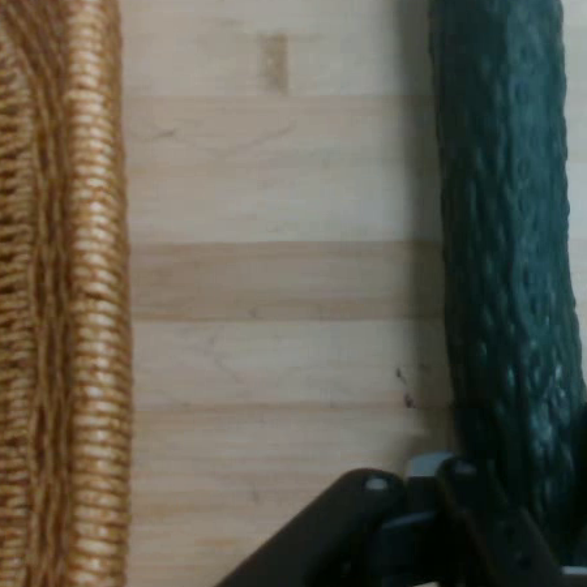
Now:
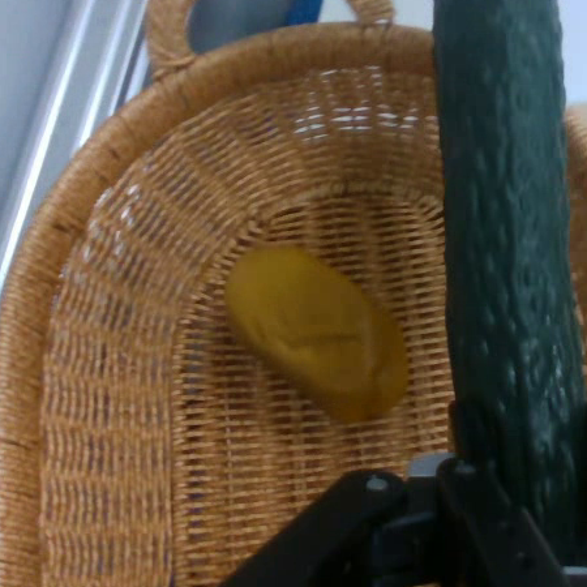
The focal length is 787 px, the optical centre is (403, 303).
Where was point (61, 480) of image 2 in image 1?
out of view
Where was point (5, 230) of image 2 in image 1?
out of view
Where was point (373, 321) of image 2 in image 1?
out of view
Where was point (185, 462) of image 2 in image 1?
out of view
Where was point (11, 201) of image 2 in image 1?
out of view
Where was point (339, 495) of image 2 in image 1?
on the gripper
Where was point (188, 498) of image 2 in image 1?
out of view
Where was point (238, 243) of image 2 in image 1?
out of view
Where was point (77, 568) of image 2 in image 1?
out of view
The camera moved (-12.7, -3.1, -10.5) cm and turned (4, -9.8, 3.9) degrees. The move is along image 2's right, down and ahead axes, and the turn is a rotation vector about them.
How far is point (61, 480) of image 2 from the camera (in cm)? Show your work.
Same point in image 1: out of view, so can't triangulate
Depth ≈ 33.4 cm
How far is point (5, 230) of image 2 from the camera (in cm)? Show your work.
Same point in image 1: out of view, so can't triangulate
Depth ≈ 43.0 cm
